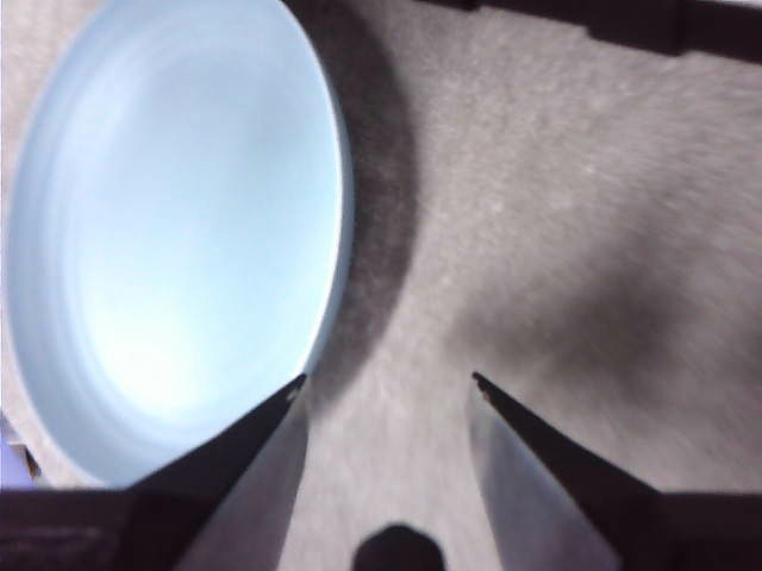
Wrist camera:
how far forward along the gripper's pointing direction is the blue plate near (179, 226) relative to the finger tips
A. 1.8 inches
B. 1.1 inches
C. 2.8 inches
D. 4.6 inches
D
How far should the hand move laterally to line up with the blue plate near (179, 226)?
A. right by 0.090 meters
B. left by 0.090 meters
B
